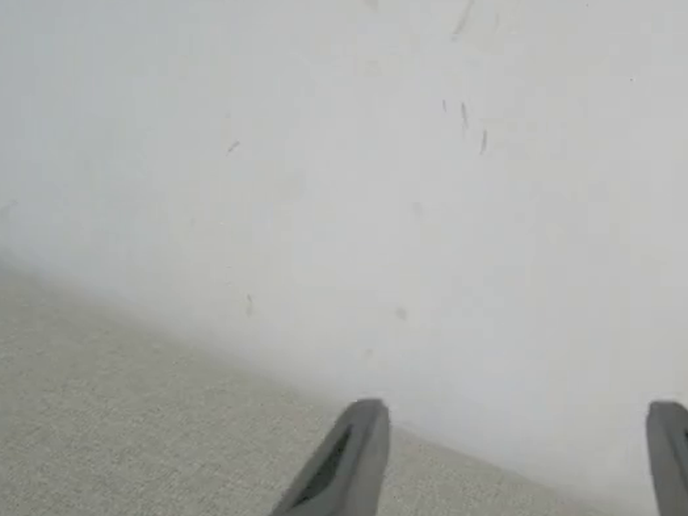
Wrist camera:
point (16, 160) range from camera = 60 cm
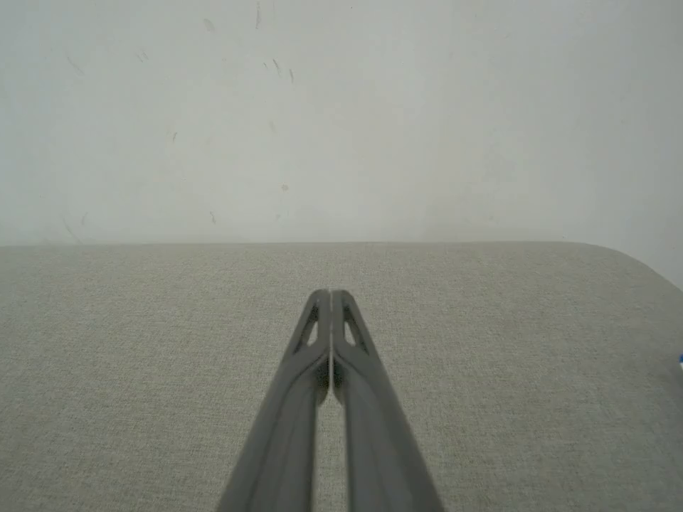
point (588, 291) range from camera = 35 cm
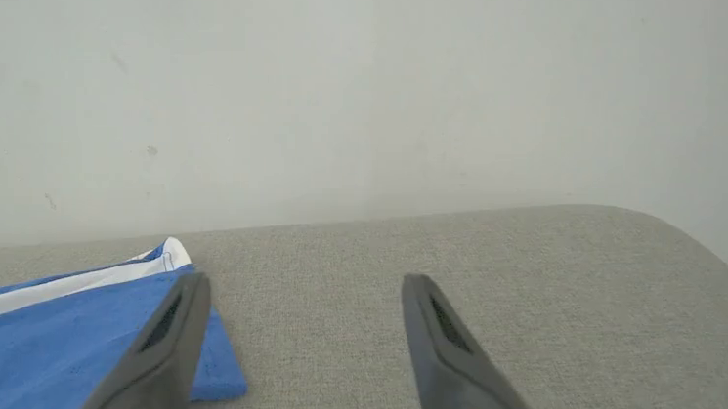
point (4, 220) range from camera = 46 cm
